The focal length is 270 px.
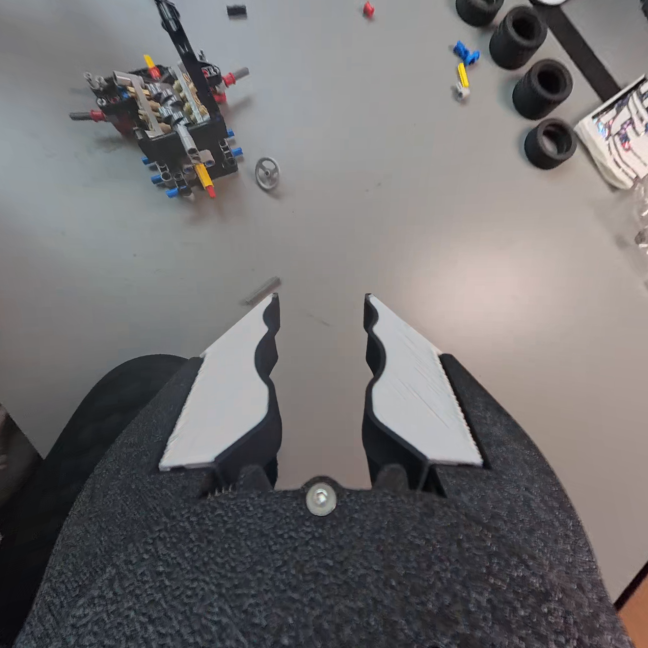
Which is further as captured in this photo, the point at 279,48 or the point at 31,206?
the point at 279,48

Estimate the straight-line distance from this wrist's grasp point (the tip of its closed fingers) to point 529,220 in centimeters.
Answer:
23.1

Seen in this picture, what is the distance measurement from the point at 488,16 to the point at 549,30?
78 millimetres

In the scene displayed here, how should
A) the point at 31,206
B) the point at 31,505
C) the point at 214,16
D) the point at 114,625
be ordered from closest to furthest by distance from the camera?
the point at 114,625, the point at 31,505, the point at 31,206, the point at 214,16

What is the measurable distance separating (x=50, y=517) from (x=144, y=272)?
0.161 m

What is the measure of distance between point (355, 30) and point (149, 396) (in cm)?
35.2

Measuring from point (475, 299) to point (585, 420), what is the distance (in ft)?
0.478

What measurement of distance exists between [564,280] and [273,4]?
36.0 cm

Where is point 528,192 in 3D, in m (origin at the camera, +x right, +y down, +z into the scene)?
(0.193, -0.124, 0.256)

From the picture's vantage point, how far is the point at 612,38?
29.0 cm

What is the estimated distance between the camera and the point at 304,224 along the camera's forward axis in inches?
8.80

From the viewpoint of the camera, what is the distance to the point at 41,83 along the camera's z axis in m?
0.205

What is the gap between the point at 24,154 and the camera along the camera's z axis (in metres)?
0.198

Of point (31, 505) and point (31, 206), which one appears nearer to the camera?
point (31, 505)

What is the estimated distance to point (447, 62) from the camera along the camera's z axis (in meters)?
0.258

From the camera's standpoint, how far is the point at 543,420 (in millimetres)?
235

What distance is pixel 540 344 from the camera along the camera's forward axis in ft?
0.795

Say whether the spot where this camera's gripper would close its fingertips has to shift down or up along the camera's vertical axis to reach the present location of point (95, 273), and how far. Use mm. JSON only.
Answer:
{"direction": "up", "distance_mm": 22}

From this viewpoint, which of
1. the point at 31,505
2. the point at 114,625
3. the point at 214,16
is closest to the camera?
the point at 114,625

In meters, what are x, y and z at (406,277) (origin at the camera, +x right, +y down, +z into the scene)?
(0.070, -0.039, 0.231)

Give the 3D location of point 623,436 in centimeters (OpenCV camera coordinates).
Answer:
(26.9, 10.1, 24.4)

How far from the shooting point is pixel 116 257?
20.0 centimetres

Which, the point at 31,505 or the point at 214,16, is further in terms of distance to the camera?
the point at 214,16

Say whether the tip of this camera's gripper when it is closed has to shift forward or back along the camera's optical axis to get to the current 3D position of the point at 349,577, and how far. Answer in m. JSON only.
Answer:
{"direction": "back", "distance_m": 0.110}

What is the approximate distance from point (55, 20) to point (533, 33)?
40.8 centimetres

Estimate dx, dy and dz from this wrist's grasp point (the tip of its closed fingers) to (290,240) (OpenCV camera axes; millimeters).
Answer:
(-28, -54, 68)

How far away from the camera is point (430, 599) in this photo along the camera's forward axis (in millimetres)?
40
